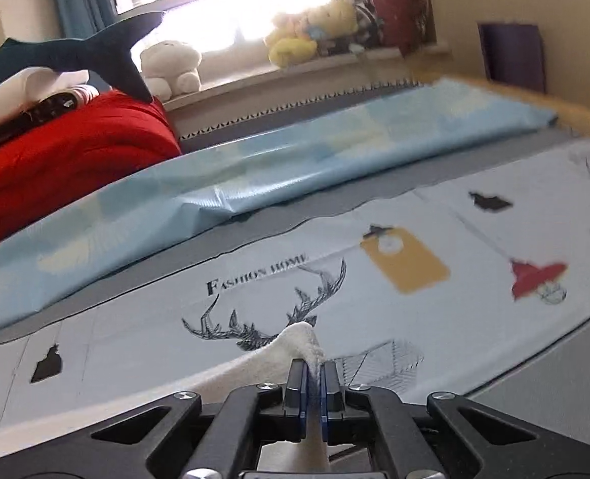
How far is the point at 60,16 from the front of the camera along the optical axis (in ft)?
4.24

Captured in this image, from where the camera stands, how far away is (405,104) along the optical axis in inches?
31.72

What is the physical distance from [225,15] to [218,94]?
3.269ft

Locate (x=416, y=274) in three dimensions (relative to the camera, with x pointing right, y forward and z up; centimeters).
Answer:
(12.3, 37.0, -3.4)

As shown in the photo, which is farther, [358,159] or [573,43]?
[573,43]

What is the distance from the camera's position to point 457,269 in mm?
361

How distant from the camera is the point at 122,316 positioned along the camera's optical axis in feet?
1.43

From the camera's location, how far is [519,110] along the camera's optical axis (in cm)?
67.8

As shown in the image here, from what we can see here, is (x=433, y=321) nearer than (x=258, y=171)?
Yes

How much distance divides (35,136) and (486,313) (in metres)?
0.84

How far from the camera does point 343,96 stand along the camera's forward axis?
118.3cm

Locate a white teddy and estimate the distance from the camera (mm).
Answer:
(171, 65), 1134 mm

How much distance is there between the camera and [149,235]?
0.56 m

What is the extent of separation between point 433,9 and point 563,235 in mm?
1130

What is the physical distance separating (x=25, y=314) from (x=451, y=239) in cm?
64.7

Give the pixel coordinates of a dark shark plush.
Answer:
(65, 49)

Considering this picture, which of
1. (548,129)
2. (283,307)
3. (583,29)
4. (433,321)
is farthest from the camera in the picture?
(583,29)

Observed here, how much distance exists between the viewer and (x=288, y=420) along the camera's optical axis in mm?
88

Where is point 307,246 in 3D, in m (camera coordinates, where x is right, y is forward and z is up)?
(0.015, 0.463, -0.009)

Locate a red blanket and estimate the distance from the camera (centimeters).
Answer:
[61, 158], 62.3 centimeters
